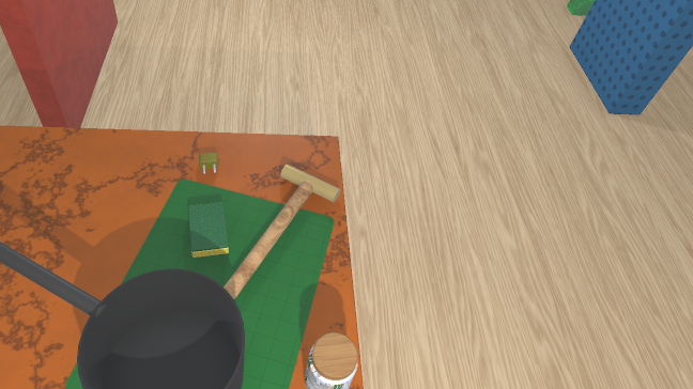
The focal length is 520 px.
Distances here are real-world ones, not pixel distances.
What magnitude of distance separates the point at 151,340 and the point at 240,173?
13.46 inches

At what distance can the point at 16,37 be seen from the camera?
141.3cm

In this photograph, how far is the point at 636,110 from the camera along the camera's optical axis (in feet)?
7.43

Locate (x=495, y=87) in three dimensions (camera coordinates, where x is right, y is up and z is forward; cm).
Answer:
(63.5, 46.3, 229.0)

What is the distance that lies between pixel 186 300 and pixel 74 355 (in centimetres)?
17.0

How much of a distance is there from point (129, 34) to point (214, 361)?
1.90 meters

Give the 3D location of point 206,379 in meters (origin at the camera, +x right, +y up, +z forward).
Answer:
(-0.194, -0.256, 0.721)

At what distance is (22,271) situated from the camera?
25.27 inches

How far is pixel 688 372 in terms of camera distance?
158.7cm

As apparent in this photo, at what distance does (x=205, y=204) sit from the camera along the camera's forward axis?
2.871 feet

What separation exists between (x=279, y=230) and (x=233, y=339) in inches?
7.58

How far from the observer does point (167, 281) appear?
71.0cm

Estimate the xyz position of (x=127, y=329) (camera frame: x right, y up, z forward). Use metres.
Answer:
(-0.316, -0.196, 0.740)

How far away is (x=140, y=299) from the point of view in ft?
2.35

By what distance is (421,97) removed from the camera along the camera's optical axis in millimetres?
2183

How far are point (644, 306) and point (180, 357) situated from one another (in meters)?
1.50

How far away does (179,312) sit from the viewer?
0.77 meters
